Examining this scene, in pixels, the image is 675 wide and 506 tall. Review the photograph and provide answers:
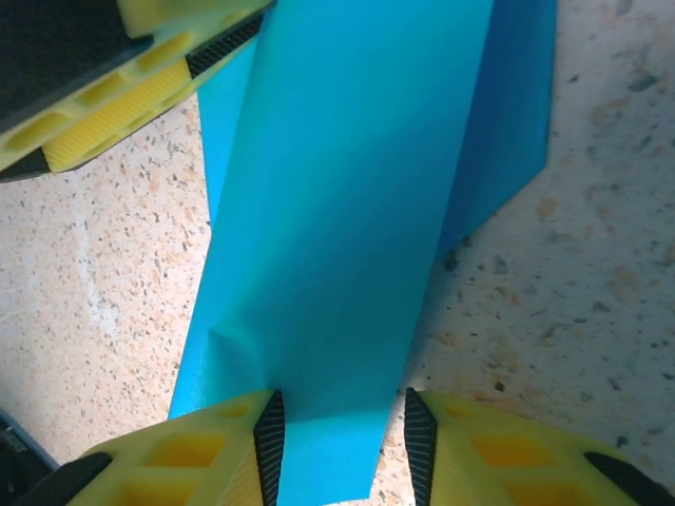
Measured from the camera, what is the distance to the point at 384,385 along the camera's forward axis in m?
0.098

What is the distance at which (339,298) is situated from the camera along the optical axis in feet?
0.304

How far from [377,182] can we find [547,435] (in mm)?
54

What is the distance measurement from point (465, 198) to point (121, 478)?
0.073 meters

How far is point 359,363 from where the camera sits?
9.7 cm

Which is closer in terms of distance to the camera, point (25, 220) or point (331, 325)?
point (331, 325)

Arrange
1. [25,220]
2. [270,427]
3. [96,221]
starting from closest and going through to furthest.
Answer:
1. [270,427]
2. [96,221]
3. [25,220]

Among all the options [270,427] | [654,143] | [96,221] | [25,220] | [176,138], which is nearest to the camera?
[654,143]

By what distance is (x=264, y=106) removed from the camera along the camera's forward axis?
0.091m

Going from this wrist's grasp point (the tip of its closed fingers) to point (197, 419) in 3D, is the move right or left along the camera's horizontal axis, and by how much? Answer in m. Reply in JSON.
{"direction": "left", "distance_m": 0.027}

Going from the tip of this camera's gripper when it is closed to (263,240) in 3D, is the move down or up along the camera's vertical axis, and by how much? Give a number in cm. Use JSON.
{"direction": "up", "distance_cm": 3.8}

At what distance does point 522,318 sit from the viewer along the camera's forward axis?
79 mm

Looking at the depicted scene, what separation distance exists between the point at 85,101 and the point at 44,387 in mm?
293

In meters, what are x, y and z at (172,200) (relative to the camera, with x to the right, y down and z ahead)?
(-0.056, -0.019, 0.138)

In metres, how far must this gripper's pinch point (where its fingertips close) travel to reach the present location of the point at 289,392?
0.016

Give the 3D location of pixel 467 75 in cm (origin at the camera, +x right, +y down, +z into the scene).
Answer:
(2.2, -3.2, 7.1)

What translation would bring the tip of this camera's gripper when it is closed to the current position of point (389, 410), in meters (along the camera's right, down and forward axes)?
(0.011, 0.003, 0.008)

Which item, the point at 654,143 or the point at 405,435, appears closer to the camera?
the point at 654,143

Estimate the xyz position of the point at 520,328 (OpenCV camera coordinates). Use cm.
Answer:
(3.5, 1.4, 8.0)

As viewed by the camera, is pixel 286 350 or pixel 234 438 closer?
pixel 234 438

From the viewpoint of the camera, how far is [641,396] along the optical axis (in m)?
0.070

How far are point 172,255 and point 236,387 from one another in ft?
0.203

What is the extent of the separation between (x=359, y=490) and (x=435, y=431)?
0.180 feet

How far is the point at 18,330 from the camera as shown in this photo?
11.13 inches

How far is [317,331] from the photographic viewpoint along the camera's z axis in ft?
0.314

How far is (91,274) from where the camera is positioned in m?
0.191
